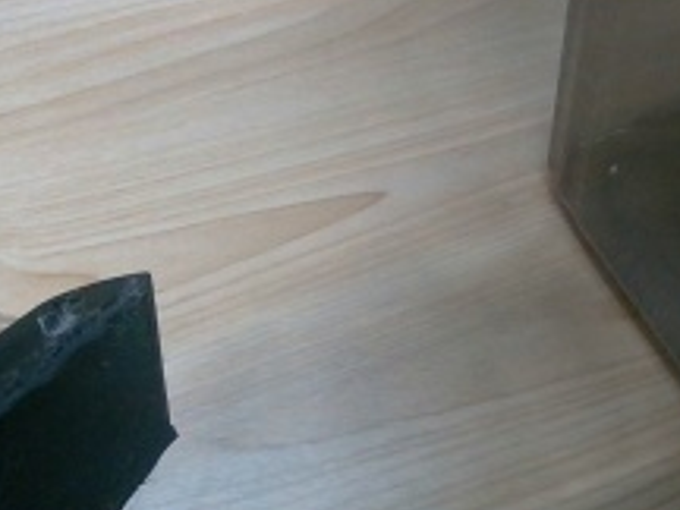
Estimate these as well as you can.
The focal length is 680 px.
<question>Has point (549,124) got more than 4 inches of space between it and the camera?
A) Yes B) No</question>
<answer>A</answer>
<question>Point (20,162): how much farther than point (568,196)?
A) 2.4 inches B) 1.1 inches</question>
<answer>B</answer>
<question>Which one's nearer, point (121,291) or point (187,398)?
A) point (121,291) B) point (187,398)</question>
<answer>A</answer>
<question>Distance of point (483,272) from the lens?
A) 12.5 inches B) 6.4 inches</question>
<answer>B</answer>
